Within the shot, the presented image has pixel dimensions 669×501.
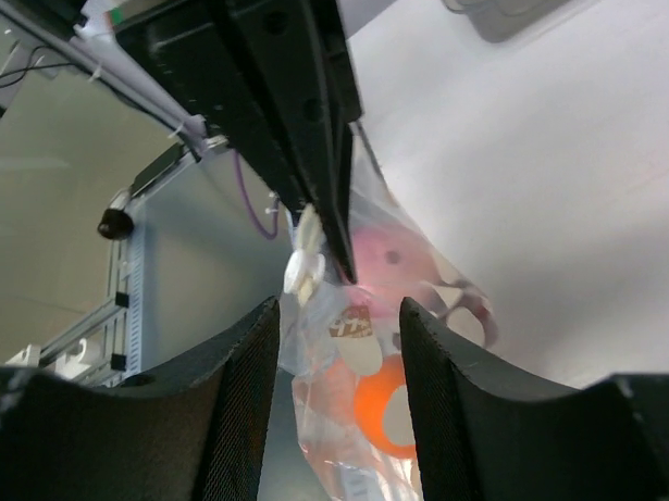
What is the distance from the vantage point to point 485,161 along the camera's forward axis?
1.478 ft

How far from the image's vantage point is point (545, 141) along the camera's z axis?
0.421 m

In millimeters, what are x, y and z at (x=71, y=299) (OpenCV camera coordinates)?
(-491, 91, 793)

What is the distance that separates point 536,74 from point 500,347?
0.962 feet

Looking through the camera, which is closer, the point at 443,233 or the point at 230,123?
the point at 230,123

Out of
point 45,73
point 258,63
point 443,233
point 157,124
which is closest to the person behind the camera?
point 258,63

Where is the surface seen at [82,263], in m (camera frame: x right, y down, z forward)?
(-0.483, 0.025, 0.815)

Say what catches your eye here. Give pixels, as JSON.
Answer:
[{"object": "bag", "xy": [363, 351]}]

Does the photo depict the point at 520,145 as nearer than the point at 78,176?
Yes

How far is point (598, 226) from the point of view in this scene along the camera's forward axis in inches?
14.46

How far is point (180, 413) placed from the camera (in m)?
0.061

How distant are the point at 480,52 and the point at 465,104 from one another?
0.234ft

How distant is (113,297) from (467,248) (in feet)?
1.730

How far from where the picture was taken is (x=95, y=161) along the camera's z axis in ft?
2.895

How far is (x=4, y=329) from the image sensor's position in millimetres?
907

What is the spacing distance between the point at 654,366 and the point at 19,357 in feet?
2.770

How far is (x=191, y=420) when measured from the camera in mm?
66

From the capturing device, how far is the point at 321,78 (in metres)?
0.164
